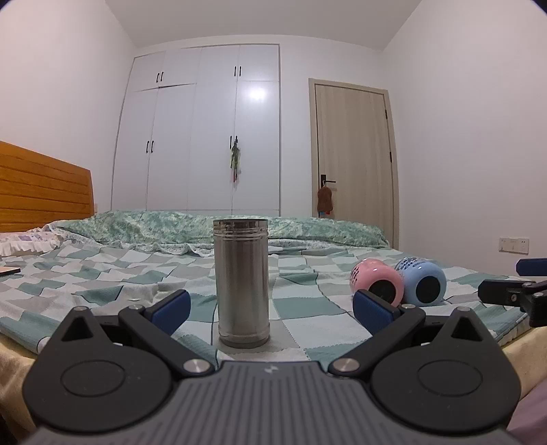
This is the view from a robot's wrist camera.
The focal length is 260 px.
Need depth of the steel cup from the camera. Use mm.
268mm

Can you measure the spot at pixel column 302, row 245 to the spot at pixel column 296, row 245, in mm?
25mm

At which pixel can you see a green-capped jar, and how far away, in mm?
no green-capped jar visible

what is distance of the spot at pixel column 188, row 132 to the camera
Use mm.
2273mm

